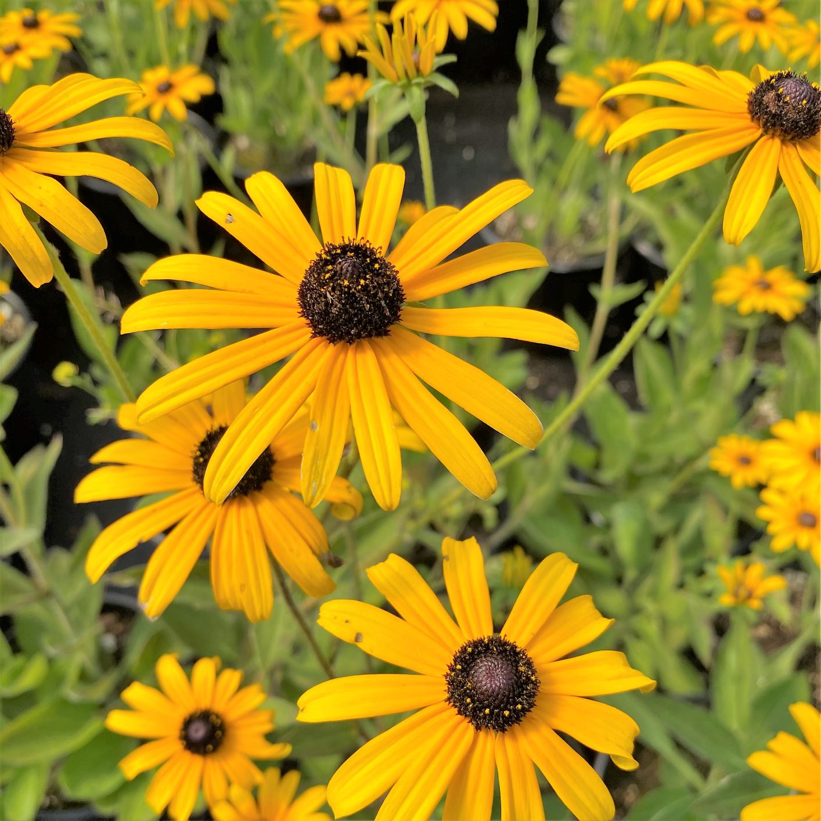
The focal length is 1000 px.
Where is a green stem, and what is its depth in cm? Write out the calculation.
Position in the image: (426, 162)
Endpoints: (422, 109), (431, 210)
Size in the image = √((431 - 422)² + (210 - 109)²) = 101 px
Actual size ≈ 2.0 cm
Depth = focal length · actual size / size in the image = 1000 · 2.0 / 101 = 19.8 cm
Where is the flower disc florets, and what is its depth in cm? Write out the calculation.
Position in the image: (350, 293)
Endpoints: (299, 303), (400, 283)
Size in the image = √((400 - 299)² + (303 - 283)²) = 103 px
Actual size ≈ 1.6 cm
Depth = focal length · actual size / size in the image = 1000 · 1.6 / 103 = 15.5 cm
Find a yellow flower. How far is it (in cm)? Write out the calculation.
Position in the image: (348, 330)
Endpoints: (125, 317), (575, 343)
Size in the image = √((575 - 125)² + (343 - 317)²) = 451 px
Actual size ≈ 7.2 cm
Depth = focal length · actual size / size in the image = 1000 · 7.2 / 451 = 16.0 cm
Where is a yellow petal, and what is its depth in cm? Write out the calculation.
Position in the image: (374, 427)
Endpoints: (359, 341), (390, 509)
Size in the image = √((390 - 359)² + (509 - 341)²) = 171 px
Actual size ≈ 2.6 cm
Depth = focal length · actual size / size in the image = 1000 · 2.6 / 171 = 15.2 cm
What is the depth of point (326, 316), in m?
0.161
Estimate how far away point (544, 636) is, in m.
0.171
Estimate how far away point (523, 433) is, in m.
0.152
